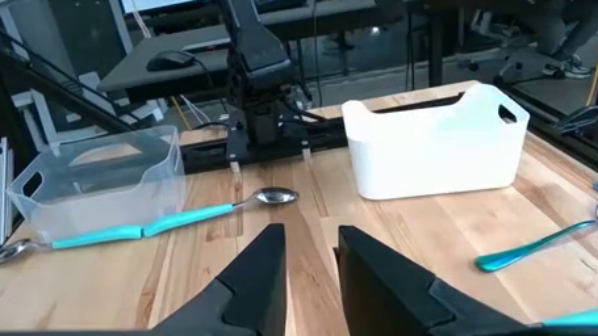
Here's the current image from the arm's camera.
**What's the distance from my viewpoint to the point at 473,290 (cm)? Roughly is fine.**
37

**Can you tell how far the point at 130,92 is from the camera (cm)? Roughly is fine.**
100

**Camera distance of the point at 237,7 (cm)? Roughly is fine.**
56

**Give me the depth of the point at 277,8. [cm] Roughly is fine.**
102

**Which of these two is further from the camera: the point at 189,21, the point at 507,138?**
point at 189,21

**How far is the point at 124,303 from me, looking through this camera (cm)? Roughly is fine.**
40

